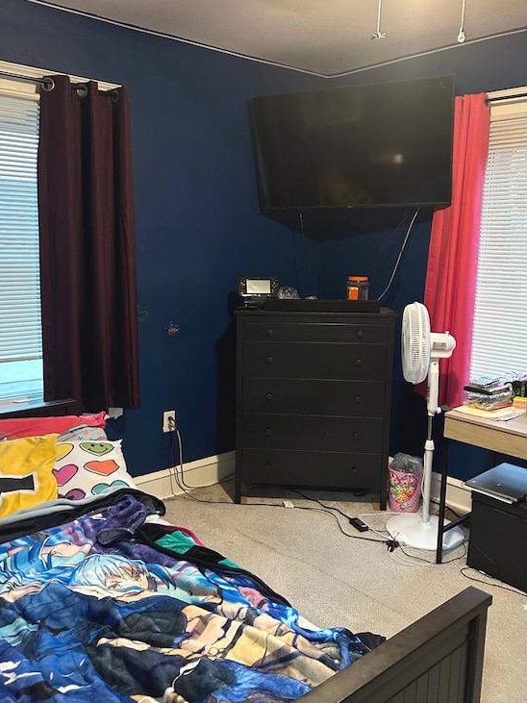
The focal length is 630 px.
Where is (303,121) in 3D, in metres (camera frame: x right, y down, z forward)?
(0.22, -1.25, 3.41)

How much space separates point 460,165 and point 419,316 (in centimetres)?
89

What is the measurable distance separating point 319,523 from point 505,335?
1.38 meters

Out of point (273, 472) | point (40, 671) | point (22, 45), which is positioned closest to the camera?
point (40, 671)

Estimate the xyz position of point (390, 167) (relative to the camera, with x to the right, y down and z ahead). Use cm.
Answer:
(68, -98, 336)

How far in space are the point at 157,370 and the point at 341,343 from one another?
1.03m

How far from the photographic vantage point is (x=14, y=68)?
2694 millimetres

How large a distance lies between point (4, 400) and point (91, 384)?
0.41 m

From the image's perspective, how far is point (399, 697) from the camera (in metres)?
1.23

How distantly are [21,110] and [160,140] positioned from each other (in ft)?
2.36

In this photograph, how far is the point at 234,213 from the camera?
370 cm

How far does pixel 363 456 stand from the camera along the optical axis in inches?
134

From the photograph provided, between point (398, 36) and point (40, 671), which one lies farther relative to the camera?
point (398, 36)

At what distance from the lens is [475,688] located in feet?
4.74

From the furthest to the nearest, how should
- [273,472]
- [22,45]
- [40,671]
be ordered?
[273,472] > [22,45] > [40,671]

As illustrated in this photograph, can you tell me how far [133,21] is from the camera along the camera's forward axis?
300 centimetres

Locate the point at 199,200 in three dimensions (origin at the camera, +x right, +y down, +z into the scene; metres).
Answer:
(-0.36, -0.85, 3.51)

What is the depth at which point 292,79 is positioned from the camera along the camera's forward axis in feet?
12.5

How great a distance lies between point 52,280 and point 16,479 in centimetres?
108

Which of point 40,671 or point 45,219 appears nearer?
point 40,671

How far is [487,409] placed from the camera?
9.31 ft

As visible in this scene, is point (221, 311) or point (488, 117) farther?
point (221, 311)

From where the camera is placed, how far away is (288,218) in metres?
3.98
